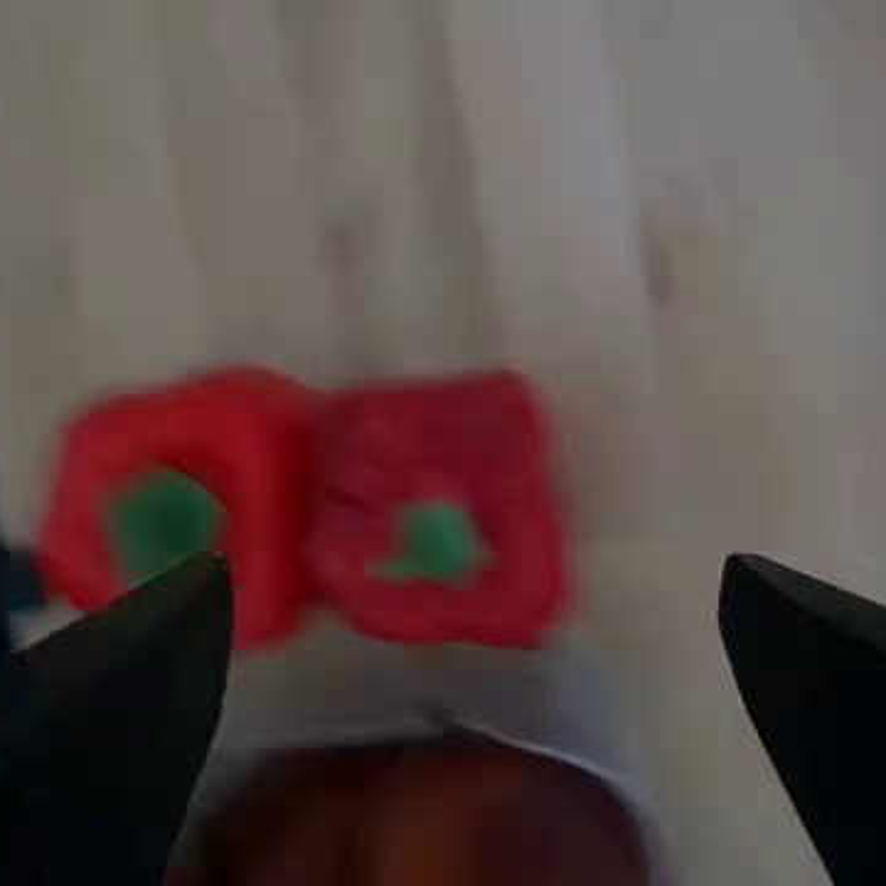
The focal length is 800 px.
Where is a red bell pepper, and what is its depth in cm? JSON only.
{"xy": [439, 520], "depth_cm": 17.5}
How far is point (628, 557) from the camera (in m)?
0.235
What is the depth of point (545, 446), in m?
0.177
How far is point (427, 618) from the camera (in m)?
0.182
